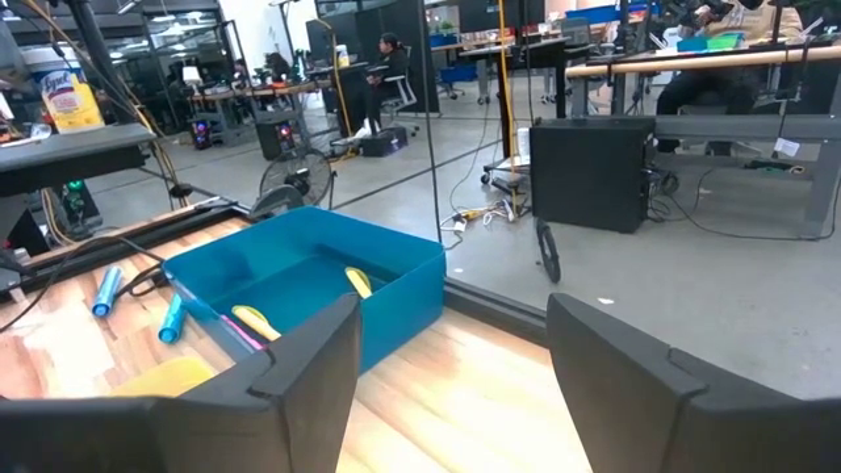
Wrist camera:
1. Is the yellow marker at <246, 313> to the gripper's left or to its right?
Left
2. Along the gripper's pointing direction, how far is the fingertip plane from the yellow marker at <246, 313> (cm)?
Roughly 27.9 centimeters
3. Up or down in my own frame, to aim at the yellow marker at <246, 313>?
Down
